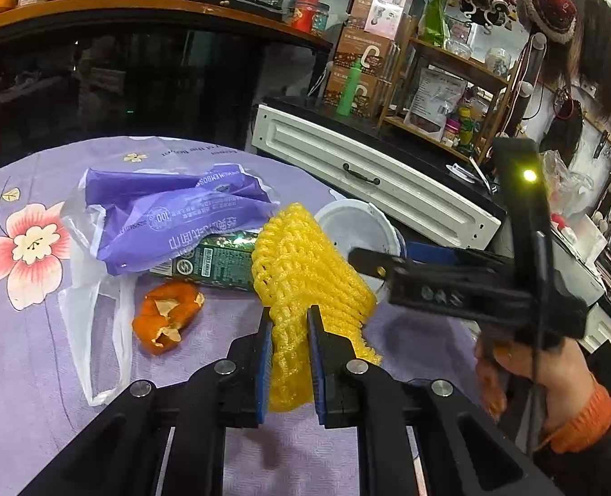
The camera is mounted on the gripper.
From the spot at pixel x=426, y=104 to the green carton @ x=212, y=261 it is 84 centimeters.
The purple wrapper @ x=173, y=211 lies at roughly 15 centimeters from the camera.
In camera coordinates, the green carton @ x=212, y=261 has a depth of 18 centimeters.
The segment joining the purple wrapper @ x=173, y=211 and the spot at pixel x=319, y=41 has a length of 102 centimeters.
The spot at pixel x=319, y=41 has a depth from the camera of 82 centimeters.
